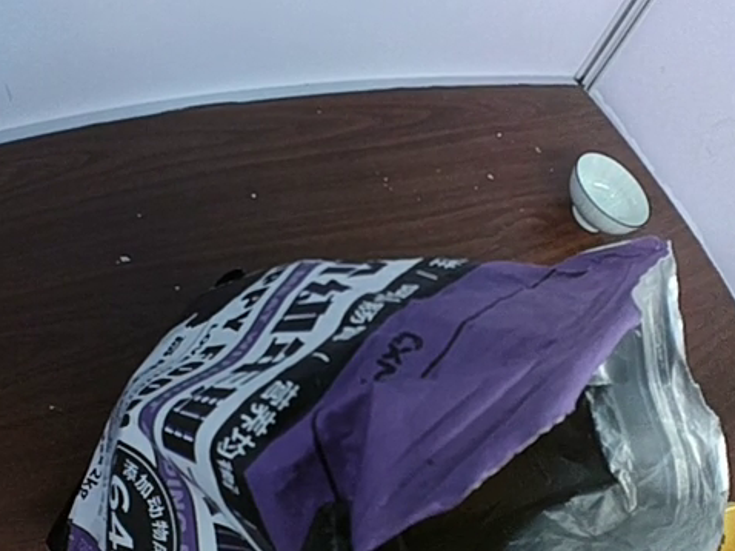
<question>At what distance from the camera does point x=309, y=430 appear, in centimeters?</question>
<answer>Looks like 10.3 cm.</answer>
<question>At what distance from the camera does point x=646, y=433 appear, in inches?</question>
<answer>Point x=646, y=433 sits about 6.1 in away.</answer>
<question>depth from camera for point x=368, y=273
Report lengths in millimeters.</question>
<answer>161 mm.</answer>
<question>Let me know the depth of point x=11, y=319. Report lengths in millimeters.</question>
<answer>Maybe 354 mm.</answer>
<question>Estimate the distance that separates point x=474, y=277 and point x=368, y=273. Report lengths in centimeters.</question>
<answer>Roughly 3.7 cm.</answer>
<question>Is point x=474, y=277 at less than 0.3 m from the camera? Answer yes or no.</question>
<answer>Yes</answer>
